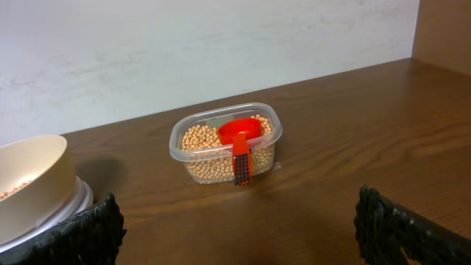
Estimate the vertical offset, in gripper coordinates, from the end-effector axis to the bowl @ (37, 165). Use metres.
Move 0.127 m down.
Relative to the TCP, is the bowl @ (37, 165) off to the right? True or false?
false
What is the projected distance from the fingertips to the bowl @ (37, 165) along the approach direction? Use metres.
Close to 0.235 m.
